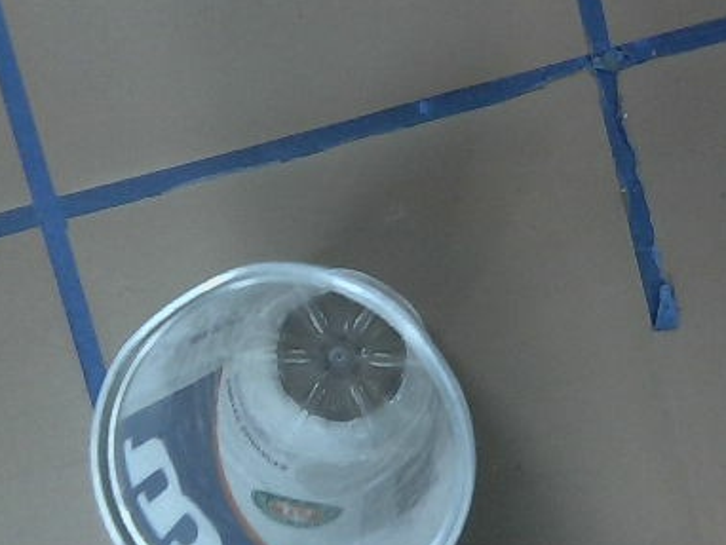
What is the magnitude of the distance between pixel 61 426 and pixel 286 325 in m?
0.108

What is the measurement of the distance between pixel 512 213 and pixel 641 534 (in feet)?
0.504

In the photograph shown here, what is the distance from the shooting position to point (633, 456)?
380mm

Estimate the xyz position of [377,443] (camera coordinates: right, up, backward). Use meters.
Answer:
(0.006, -0.074, -0.375)

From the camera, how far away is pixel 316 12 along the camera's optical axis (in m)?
0.381

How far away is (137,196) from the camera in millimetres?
383

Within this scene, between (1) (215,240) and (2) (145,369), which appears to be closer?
(2) (145,369)

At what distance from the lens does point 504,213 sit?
0.380m

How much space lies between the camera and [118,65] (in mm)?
383

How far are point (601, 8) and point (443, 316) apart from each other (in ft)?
0.482

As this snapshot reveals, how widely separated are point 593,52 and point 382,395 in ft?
0.568

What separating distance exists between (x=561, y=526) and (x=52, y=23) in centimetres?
30.9

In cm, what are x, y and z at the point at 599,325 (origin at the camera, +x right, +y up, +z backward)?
(10.3, -2.3, -38.0)

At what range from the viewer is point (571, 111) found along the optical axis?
1.243ft

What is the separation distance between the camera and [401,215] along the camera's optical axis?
1.250ft

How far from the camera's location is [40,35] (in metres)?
0.384

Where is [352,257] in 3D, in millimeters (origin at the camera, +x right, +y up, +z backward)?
(-4, 6, -382)

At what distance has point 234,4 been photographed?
382 millimetres

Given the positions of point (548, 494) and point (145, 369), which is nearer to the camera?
point (145, 369)

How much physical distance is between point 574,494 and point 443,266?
0.116 m
